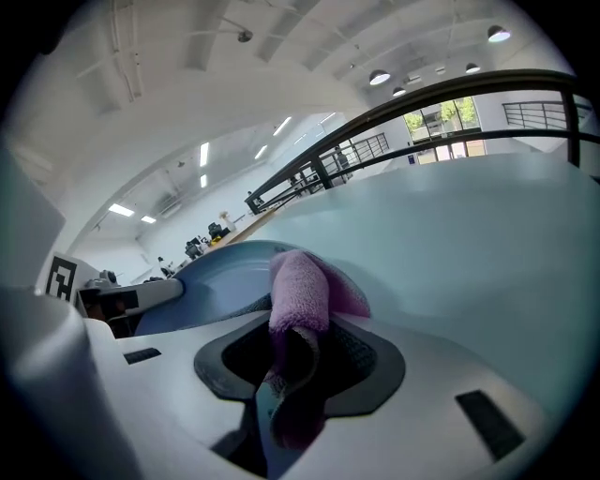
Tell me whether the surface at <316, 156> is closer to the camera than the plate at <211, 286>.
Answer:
no
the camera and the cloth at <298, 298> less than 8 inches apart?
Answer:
yes
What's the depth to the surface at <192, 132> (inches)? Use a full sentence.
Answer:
The surface at <192, 132> sits 56.8 inches from the camera.
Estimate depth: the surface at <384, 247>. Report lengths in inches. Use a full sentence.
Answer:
The surface at <384, 247> is at a depth of 7.4 inches.
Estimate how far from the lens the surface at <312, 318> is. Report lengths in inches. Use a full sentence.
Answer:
The surface at <312, 318> is at a depth of 2.9 inches.
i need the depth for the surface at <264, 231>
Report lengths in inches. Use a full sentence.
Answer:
Seen from the camera, the surface at <264, 231> lies at a depth of 25.8 inches.
